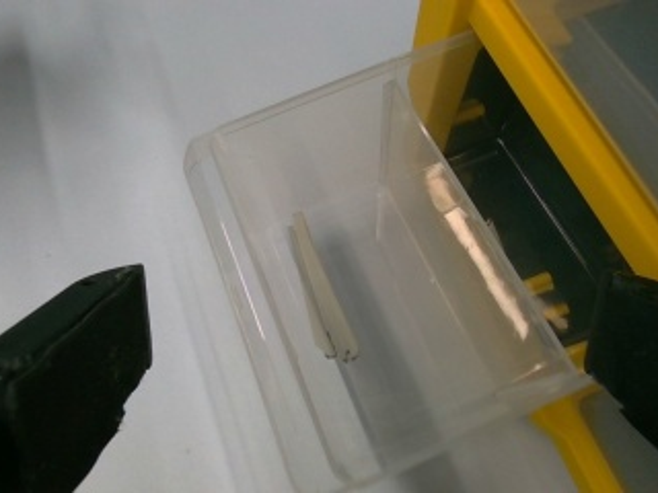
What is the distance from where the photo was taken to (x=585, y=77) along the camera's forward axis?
123 millimetres

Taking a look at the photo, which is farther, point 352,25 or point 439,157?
point 352,25

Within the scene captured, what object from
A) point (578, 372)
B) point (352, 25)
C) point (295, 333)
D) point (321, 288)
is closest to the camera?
point (578, 372)

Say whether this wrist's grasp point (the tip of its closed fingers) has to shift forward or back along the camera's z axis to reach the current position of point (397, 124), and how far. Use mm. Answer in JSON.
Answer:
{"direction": "forward", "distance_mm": 55}

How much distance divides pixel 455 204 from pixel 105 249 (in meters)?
0.193

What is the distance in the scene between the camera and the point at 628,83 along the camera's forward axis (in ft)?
0.374

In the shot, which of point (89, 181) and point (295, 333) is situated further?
point (89, 181)

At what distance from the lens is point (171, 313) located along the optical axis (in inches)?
9.12

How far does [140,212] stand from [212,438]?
0.131 m

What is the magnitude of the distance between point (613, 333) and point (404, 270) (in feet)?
0.505

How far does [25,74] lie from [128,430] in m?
0.248

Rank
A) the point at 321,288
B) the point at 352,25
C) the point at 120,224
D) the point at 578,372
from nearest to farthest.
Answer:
1. the point at 578,372
2. the point at 321,288
3. the point at 120,224
4. the point at 352,25

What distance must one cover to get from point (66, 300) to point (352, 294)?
6.69 inches

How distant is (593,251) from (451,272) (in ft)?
0.211

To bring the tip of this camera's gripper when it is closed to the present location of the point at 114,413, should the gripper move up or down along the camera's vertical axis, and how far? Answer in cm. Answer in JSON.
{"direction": "down", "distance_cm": 2.2}

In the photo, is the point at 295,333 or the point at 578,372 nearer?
the point at 578,372

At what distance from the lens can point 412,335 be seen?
0.729 feet

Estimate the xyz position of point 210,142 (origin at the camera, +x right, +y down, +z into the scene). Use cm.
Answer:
(-3.9, -3.4, 14.7)

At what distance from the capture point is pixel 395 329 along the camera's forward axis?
0.224 m

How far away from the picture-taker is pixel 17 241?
0.250 meters

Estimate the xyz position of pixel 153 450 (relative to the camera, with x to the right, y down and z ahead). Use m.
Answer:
(-0.082, 0.096, 0.207)

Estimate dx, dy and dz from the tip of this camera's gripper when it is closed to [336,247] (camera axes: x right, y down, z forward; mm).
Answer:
(-3, -6, 130)

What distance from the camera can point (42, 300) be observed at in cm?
23.6

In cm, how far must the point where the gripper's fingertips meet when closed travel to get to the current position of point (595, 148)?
7.3

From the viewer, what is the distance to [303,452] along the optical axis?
0.205 meters

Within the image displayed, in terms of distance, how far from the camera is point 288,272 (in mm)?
237

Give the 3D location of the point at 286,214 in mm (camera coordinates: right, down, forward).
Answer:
(-22, -16, 230)
